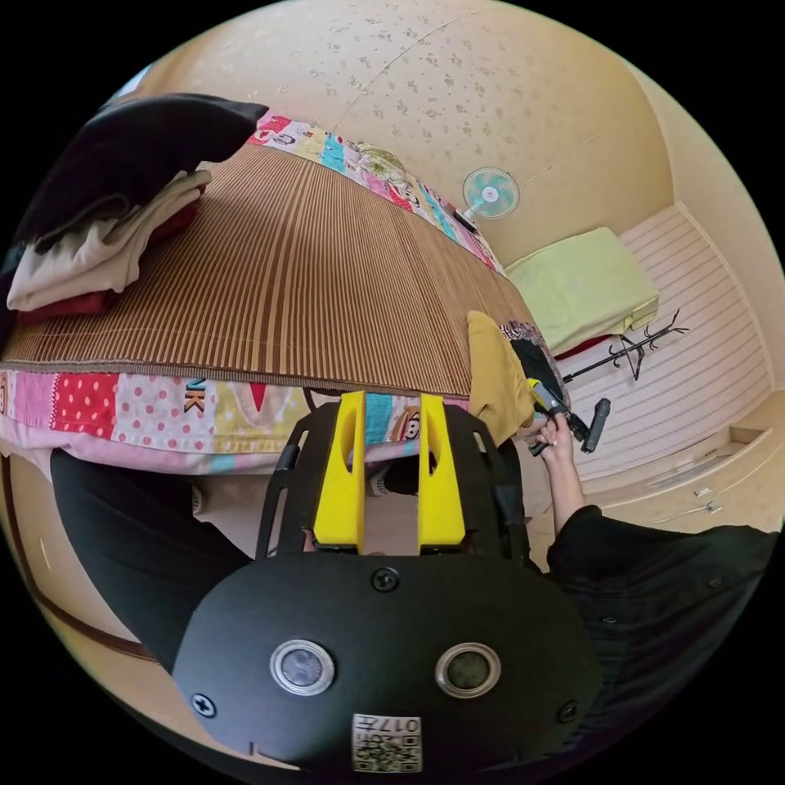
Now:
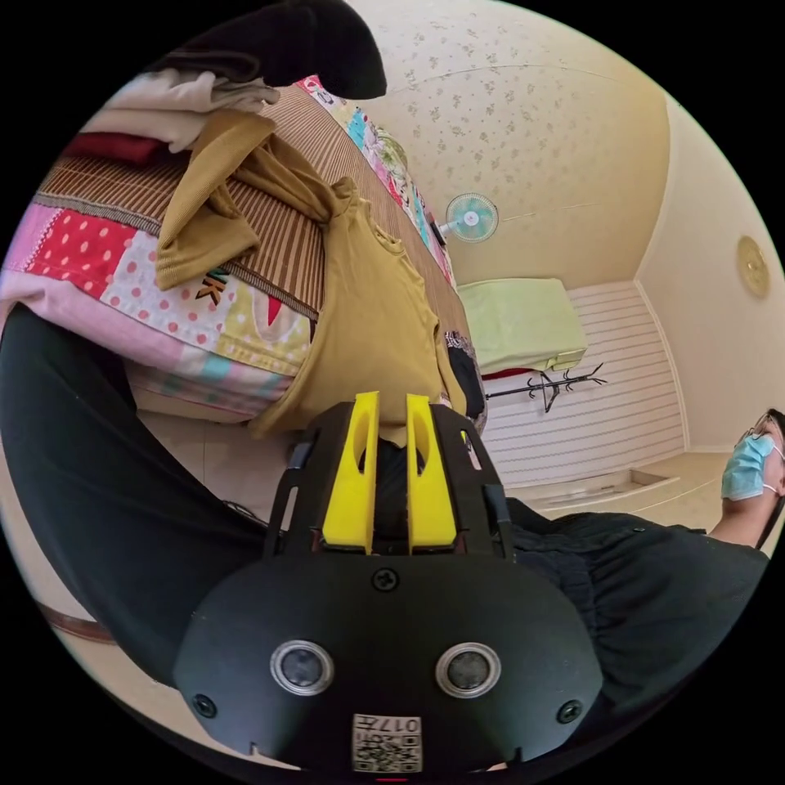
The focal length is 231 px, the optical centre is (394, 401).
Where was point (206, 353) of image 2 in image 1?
[207, 455]
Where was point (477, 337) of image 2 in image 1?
[542, 316]
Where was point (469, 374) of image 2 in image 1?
[538, 363]
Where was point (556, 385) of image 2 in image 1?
[639, 346]
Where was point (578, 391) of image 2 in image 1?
[663, 347]
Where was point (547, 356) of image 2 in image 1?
[622, 315]
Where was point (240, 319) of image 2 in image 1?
[228, 416]
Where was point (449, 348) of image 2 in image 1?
[510, 342]
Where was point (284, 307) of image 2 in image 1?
[269, 387]
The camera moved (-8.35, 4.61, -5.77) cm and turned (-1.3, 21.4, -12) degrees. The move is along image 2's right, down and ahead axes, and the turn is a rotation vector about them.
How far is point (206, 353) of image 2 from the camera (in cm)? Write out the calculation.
Match in image 1: (207, 455)
Lens distortion: too large to triangulate
Estimated depth ~ 15.9 cm
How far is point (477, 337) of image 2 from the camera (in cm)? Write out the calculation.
Match in image 1: (542, 316)
Lens distortion: too large to triangulate
Estimated depth ~ 226.6 cm
